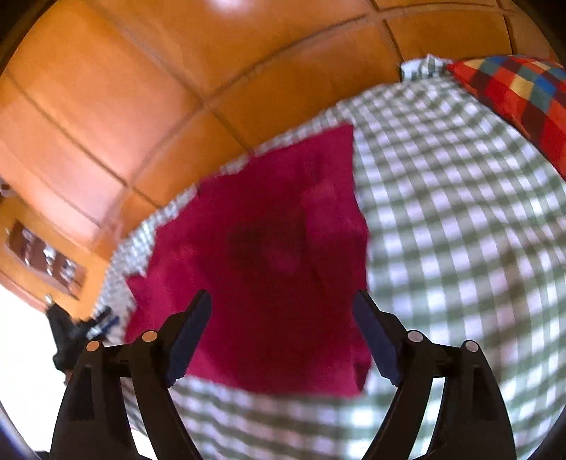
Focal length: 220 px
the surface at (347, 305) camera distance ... 16.5 centimetres.
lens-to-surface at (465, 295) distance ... 11.7 centimetres.
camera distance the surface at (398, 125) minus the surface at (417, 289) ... 9.0 centimetres.
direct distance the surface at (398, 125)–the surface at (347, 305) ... 23.8 centimetres.
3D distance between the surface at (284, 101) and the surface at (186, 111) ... 21.9 centimetres.
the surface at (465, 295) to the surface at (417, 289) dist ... 4.3 centimetres.
